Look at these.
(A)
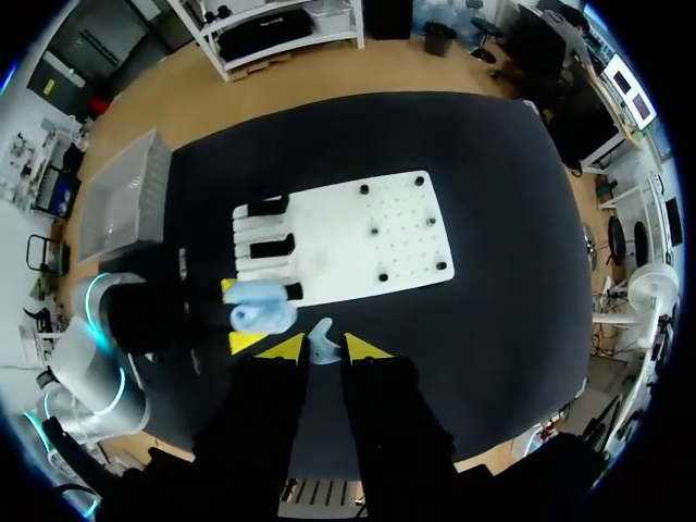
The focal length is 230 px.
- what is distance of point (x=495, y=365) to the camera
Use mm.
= 252
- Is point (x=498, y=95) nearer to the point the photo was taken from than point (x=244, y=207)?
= No.
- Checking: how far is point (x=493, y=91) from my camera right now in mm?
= 1092
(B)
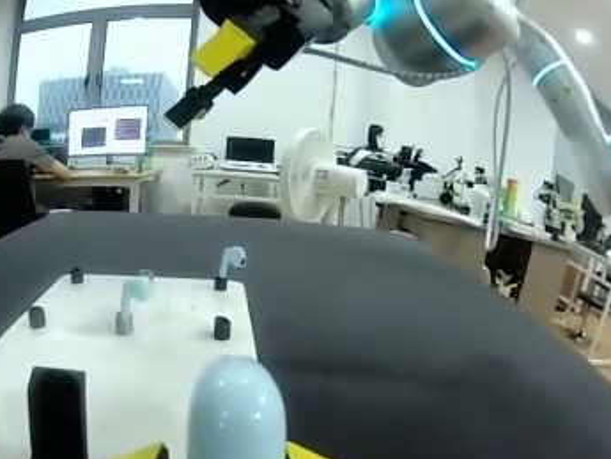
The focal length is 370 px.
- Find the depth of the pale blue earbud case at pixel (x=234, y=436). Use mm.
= 69
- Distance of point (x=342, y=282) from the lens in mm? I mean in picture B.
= 369
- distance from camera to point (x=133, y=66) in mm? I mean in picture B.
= 2535
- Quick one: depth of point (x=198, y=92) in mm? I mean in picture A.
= 1408
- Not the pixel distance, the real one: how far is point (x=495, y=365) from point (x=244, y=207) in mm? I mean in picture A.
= 453
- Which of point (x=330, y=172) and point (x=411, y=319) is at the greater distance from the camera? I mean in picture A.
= point (x=330, y=172)
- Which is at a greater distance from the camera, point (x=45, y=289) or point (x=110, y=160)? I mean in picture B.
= point (x=110, y=160)
